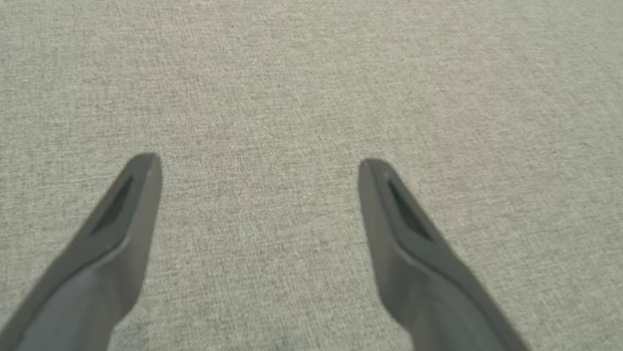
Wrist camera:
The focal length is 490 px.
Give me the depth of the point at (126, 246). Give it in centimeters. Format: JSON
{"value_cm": 7.9}

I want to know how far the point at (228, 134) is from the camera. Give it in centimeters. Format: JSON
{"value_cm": 19.3}

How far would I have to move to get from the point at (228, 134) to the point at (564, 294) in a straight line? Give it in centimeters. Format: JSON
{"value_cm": 13.7}

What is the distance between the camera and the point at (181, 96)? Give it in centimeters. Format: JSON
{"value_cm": 19.9}

